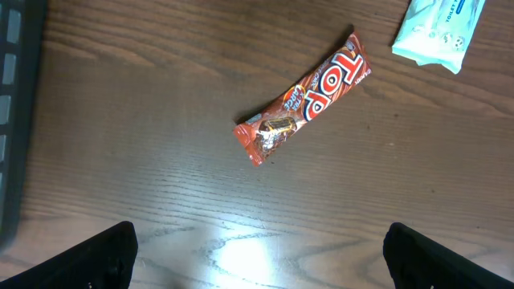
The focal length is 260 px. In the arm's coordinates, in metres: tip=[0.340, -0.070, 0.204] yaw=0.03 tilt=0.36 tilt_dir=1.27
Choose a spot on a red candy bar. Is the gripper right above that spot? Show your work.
Red candy bar: at (265, 132)
Where the gripper would land: (236, 153)
Gap right in the picture ≈ 0.030 m
Gap up in the picture ≈ 0.027 m
Picture right, in the arm's axes = (cos(yaw), sin(yaw)) = (cos(0.03), sin(0.03)) = (1.000, 0.030)
Picture up, in the arm's axes = (-sin(yaw), cos(yaw)) = (-0.030, 1.000)
Move = gap right × picture right + gap up × picture up = 0.030 × (1.000, 0.030) + 0.027 × (-0.030, 1.000) = (0.029, 0.028) m
New position = tip + move = (0.340, -0.070) + (0.029, 0.028) = (0.369, -0.042) m
Distance to move = √(0.029² + 0.028²) = 0.040 m
Lined up (within 0.02 m)? 0.040 ≥ 0.02, so no
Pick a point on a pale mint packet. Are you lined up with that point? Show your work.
Pale mint packet: at (432, 40)
Where the gripper would land: (236, 153)
Gap right in the picture ≈ 0.217 m
Gap up in the picture ≈ 0.130 m
Picture right, in the arm's axes = (cos(yaw), sin(yaw)) = (cos(0.03), sin(0.03)) = (1.000, 0.030)
Picture up, in the arm's axes = (-sin(yaw), cos(yaw)) = (-0.030, 1.000)
Move = gap right × picture right + gap up × picture up = 0.217 × (1.000, 0.030) + 0.130 × (-0.030, 1.000) = (0.213, 0.137) m
New position = tip + move = (0.340, -0.070) + (0.213, 0.137) = (0.553, 0.067) m
Distance to move = √(0.213² + 0.137²) = 0.253 m
Lined up (within 0.02 m)? 0.253 ≥ 0.02, so no
